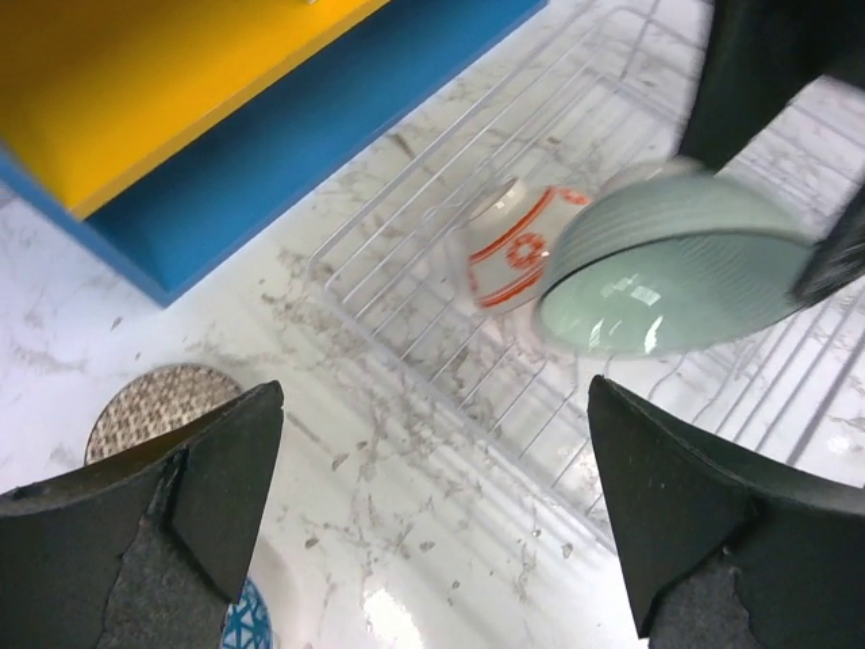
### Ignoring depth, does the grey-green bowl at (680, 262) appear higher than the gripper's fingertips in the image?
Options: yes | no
yes

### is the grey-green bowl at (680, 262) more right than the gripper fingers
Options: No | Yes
Yes

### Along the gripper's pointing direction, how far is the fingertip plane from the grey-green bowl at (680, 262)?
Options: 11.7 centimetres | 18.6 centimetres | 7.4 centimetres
7.4 centimetres

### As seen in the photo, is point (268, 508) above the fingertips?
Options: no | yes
no

